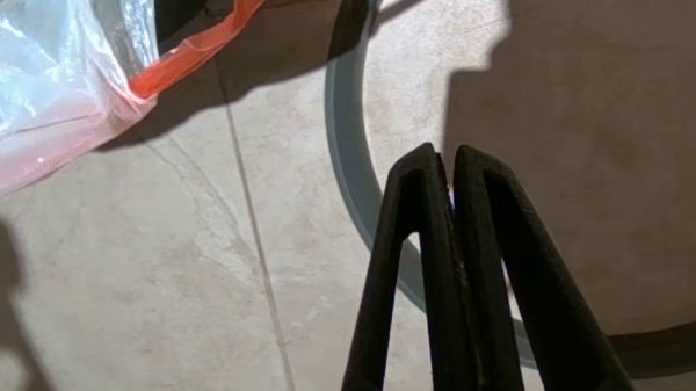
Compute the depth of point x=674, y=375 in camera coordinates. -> approx. 37.0 centimeters
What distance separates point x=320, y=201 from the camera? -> approx. 39.1 centimeters
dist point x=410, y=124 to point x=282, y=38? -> approx. 7.5 centimeters
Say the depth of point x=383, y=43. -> approx. 35.4 centimeters
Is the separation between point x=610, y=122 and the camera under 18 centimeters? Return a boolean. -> false
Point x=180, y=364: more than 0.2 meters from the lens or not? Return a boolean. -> true
